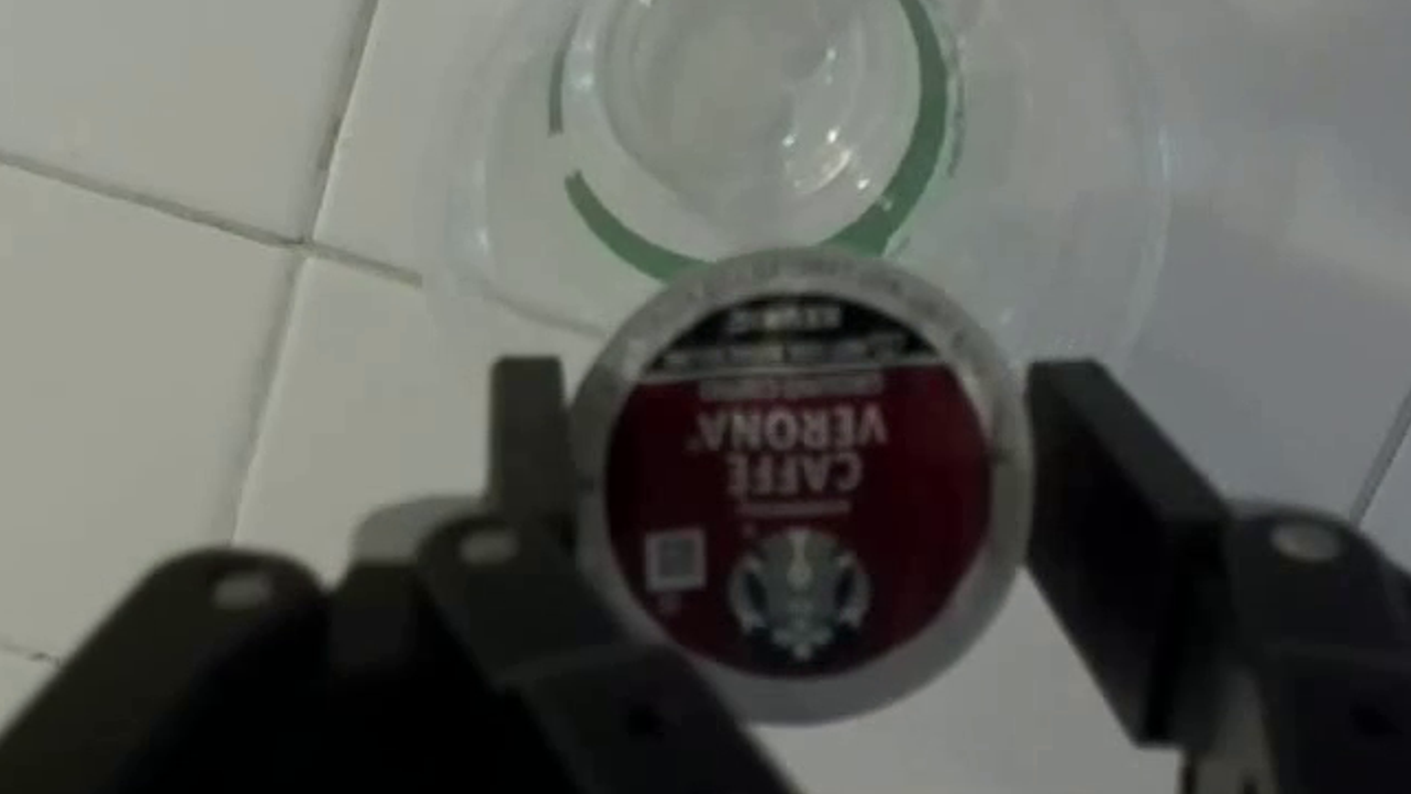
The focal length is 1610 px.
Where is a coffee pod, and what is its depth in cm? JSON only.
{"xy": [796, 484], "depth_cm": 17.2}
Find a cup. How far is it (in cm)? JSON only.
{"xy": [759, 64], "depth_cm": 31.4}
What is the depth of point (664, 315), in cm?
17.3
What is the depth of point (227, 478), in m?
0.351
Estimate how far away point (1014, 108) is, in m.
0.316
